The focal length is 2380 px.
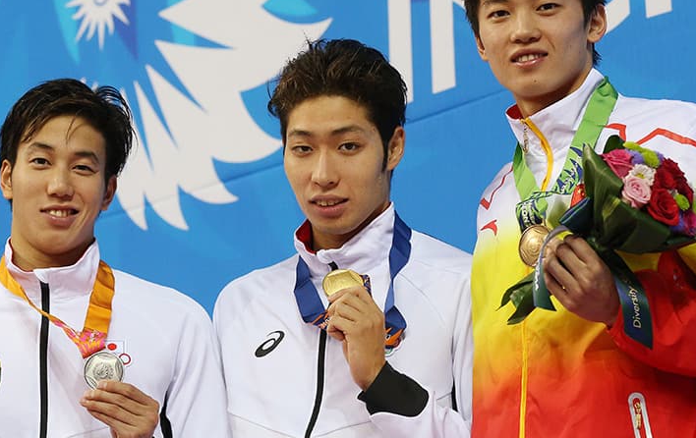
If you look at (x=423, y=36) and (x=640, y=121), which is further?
(x=423, y=36)

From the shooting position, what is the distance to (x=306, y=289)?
4886 millimetres

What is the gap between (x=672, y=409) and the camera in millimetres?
3759

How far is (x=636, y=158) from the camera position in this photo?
11.5 feet

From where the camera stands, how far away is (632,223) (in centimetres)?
343

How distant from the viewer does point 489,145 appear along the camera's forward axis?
589 centimetres

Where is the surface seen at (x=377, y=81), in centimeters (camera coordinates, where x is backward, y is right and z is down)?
(-495, 6, -29)

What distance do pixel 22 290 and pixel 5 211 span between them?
3464 mm

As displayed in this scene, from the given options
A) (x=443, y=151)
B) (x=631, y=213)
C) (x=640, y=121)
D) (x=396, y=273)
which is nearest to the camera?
(x=631, y=213)

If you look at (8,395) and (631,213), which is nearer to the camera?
(631,213)

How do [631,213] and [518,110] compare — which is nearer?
[631,213]

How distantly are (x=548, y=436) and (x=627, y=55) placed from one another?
1.67 metres

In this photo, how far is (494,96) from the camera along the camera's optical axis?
19.4 feet

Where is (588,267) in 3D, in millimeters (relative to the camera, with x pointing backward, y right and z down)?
(-3528, 356, 72)

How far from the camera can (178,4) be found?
7.73 meters

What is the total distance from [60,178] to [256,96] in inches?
79.3

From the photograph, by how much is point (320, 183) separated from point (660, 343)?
1.30 meters

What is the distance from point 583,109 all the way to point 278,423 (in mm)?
925

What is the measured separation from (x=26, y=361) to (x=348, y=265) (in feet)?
2.37

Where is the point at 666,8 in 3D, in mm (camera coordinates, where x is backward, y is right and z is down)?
(-5271, 704, -467)

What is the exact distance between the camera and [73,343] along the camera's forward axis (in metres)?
5.05

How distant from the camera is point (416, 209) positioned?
20.3 ft

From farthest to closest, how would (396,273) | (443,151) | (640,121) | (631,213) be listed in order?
(443,151) → (396,273) → (640,121) → (631,213)
